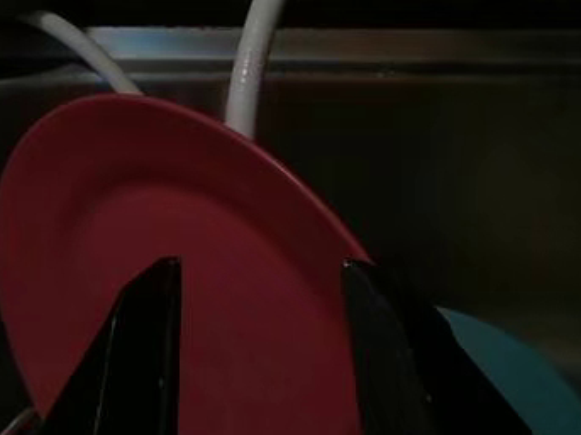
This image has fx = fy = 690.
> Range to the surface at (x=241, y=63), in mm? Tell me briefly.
I'd say 213 millimetres.
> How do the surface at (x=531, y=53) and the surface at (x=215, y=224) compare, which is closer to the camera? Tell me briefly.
The surface at (x=215, y=224) is nearer.
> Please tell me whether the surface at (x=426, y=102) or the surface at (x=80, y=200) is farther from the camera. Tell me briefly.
The surface at (x=426, y=102) is the farther one.
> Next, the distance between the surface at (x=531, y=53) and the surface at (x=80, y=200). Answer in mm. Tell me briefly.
My estimate is 237 millimetres.
